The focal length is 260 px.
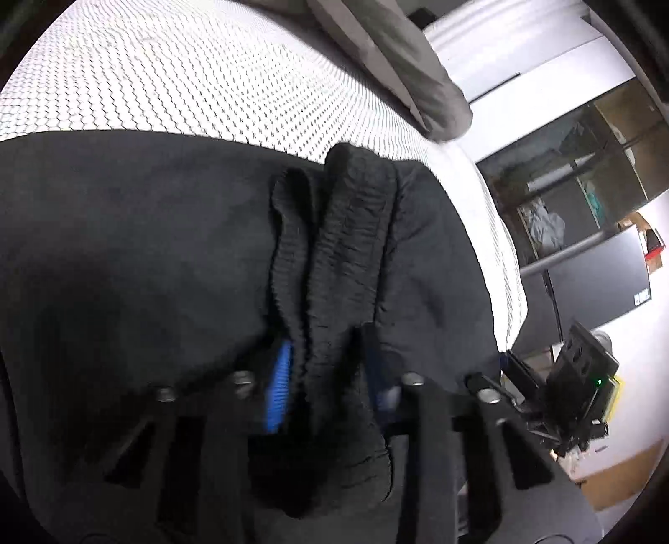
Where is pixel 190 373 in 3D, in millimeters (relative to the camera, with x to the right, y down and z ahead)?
(-56, 44, 88)

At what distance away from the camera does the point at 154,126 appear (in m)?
0.111

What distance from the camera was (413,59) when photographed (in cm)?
34.0

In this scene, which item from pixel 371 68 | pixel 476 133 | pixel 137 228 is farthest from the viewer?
pixel 476 133

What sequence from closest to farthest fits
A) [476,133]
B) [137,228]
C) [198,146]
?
1. [137,228]
2. [198,146]
3. [476,133]

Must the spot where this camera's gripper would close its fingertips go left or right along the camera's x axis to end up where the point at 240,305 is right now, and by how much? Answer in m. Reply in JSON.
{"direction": "left", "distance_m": 0.041}

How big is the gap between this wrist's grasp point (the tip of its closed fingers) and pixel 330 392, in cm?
3.1

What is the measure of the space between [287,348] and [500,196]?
2.284 m

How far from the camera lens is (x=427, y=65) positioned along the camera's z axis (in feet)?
1.154

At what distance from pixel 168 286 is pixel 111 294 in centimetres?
2.8

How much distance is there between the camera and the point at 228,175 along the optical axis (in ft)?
0.439

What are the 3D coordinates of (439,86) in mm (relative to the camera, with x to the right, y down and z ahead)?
(223, -362, 389)

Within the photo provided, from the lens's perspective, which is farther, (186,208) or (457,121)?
(457,121)

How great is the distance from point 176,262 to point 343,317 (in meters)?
0.084

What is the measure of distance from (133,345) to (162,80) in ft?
0.576

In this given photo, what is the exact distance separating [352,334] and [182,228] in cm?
9.9

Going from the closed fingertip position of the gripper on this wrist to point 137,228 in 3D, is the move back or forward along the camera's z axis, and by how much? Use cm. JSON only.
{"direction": "back", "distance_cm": 3.6}

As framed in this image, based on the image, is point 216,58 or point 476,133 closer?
point 216,58

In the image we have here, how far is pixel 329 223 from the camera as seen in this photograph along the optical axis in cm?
13.1

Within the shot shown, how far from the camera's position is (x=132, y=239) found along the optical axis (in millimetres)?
92

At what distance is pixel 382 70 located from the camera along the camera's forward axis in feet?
1.243

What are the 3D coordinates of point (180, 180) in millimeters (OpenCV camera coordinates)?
(-78, -46, 115)

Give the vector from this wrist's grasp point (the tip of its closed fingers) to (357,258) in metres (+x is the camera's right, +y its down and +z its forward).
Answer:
(0.015, -0.039, 0.003)

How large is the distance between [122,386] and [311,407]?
87 mm

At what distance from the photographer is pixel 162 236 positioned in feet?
0.333

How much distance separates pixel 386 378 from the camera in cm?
7.6

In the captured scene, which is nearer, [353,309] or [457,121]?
[353,309]
